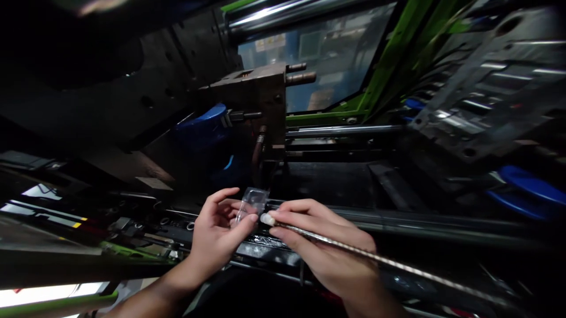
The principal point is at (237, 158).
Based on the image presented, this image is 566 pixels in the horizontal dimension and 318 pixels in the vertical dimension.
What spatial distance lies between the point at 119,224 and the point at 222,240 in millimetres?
662

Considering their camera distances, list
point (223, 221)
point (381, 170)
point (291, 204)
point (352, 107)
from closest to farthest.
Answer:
1. point (291, 204)
2. point (223, 221)
3. point (381, 170)
4. point (352, 107)

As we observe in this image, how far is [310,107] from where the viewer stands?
253.8 centimetres

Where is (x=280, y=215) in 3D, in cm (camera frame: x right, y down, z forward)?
(4.8, 8.6, 15.7)

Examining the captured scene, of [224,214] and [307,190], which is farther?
[307,190]

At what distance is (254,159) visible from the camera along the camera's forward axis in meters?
0.324

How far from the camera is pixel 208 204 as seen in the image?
0.664ft

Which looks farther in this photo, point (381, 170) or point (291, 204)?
point (381, 170)

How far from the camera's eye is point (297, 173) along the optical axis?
3.316 feet

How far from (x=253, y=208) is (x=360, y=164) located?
104.7 cm

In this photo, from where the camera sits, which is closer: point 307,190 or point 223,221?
point 223,221

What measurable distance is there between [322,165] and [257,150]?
86.4 cm

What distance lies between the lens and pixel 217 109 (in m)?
0.305

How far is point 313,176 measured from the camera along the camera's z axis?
0.960 meters

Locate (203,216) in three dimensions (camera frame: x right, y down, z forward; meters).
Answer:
(-0.047, 0.110, 0.197)

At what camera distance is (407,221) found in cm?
37.2

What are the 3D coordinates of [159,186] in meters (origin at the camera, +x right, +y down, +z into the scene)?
(-0.179, 0.089, 0.322)

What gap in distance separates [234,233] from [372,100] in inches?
47.81

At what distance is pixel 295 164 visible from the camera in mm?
1038

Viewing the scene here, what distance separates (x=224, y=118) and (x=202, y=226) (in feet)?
0.884

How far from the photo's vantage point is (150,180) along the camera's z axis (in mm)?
306

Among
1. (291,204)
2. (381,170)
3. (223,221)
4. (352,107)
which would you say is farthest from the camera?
(352,107)

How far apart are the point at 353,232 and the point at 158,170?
28.9cm
